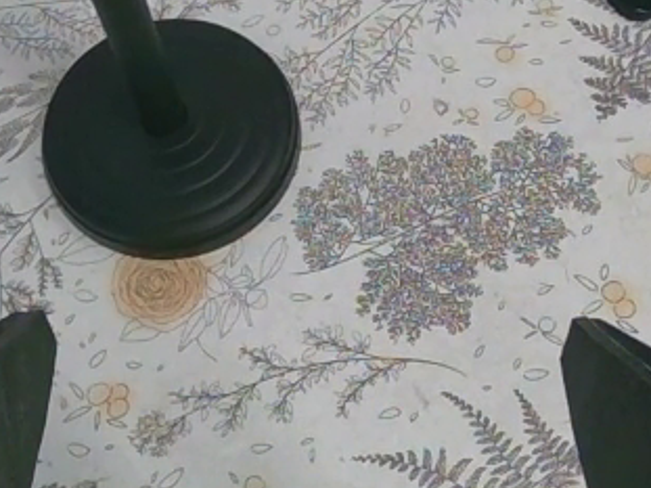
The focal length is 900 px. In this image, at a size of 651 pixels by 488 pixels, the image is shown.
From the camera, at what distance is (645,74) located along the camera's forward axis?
1.328 ft

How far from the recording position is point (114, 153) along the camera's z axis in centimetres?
37.8

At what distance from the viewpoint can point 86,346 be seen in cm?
36.7

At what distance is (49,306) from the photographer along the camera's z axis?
14.71 inches

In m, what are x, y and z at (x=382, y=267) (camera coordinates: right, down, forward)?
(0.023, 0.009, 0.376)

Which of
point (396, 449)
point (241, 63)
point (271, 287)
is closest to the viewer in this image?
point (396, 449)

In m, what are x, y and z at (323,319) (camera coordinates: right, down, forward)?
(-0.001, 0.030, 0.368)

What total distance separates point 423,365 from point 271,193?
3.76 inches

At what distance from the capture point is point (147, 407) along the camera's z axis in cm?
35.7

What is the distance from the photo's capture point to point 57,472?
350 millimetres

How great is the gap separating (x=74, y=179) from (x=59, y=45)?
8.2 centimetres

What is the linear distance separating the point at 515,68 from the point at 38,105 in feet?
0.716

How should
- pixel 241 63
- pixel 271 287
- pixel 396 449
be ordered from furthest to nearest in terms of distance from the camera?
pixel 241 63 → pixel 271 287 → pixel 396 449

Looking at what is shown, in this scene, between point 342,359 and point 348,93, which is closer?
point 342,359

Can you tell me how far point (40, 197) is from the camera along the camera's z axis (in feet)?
1.286

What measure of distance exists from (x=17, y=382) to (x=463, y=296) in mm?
258

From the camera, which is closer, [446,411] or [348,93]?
[446,411]

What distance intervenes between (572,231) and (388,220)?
3.05 inches

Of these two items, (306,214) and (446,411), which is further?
(306,214)

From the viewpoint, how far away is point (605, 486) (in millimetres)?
129

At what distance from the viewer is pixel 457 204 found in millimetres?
384

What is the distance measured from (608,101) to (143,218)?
0.210m

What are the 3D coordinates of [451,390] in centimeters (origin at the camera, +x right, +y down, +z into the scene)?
(4.9, 5.7, 35.6)
